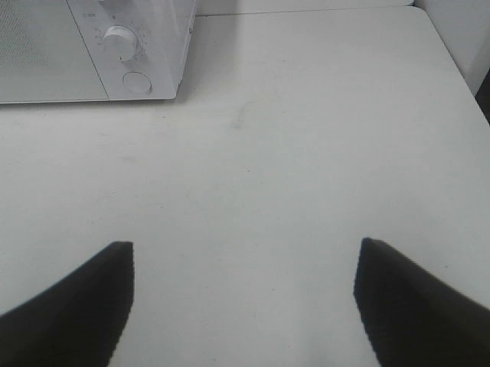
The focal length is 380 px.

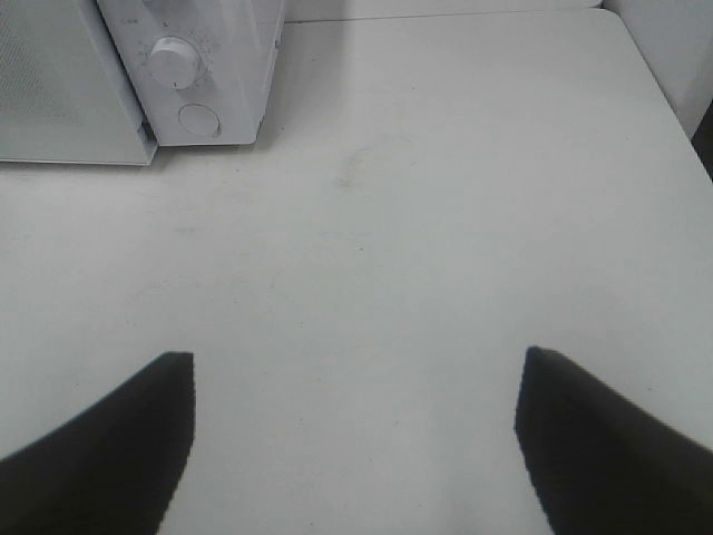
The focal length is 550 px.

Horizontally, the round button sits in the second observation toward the left.
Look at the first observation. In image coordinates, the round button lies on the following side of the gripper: left.
